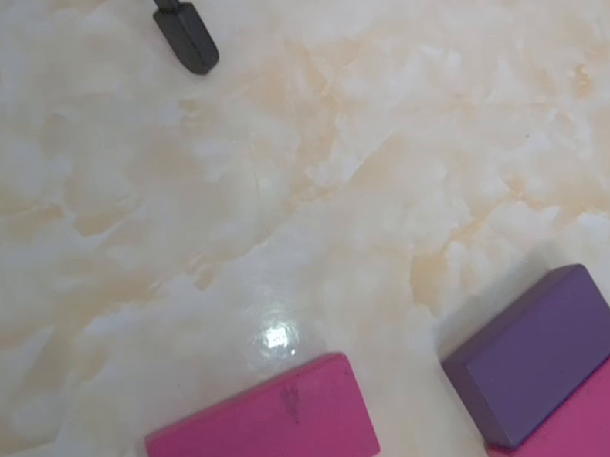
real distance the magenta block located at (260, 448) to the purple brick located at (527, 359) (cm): 9
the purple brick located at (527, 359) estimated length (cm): 6
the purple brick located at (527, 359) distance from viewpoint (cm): 17
